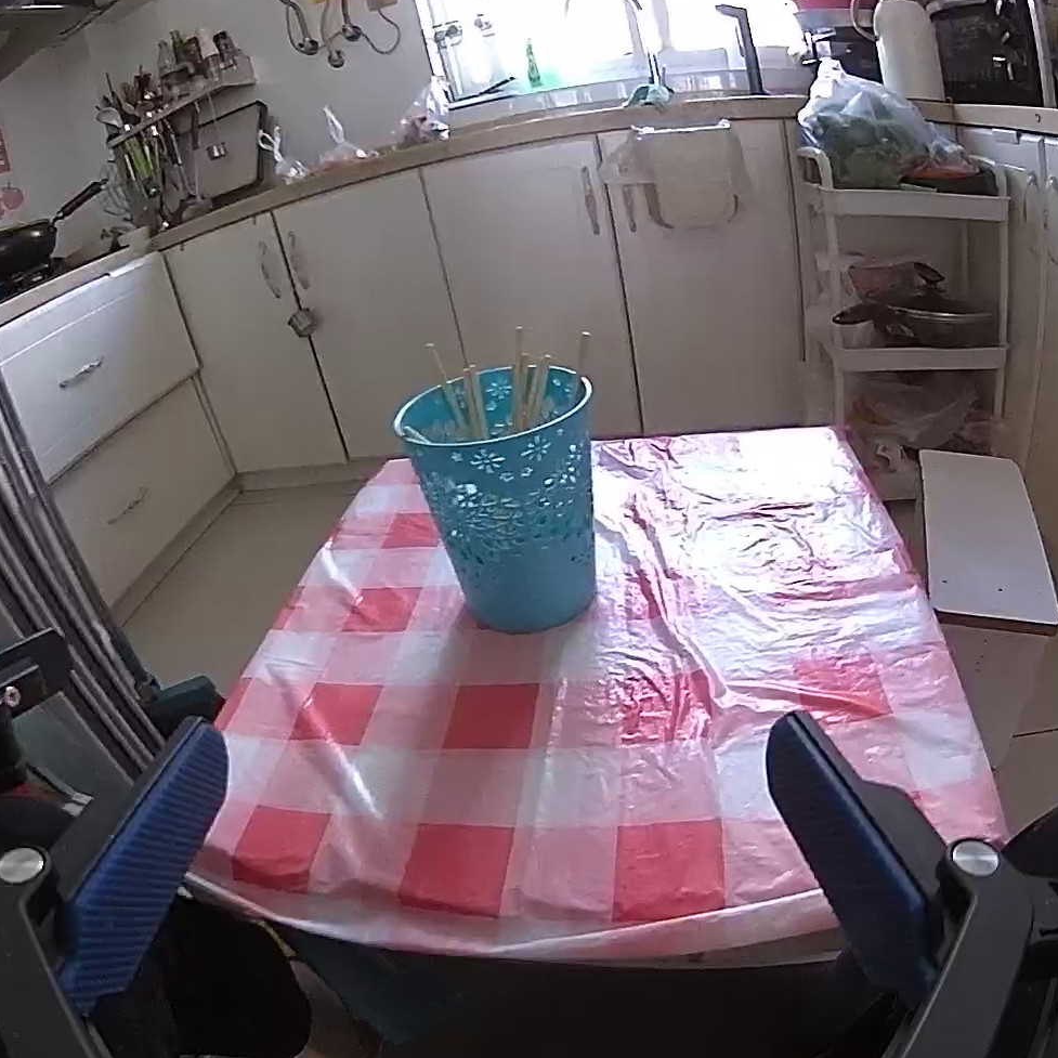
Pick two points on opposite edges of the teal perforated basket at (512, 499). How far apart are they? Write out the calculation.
Actual size ≈ 19.4 cm
Edge pixels: (493, 369), (497, 629)
Apparent size = √((497 - 493)² + (629 - 369)²) = 260 px
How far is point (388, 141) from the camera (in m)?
1.620
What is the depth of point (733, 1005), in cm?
54.1
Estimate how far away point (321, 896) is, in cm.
31.9
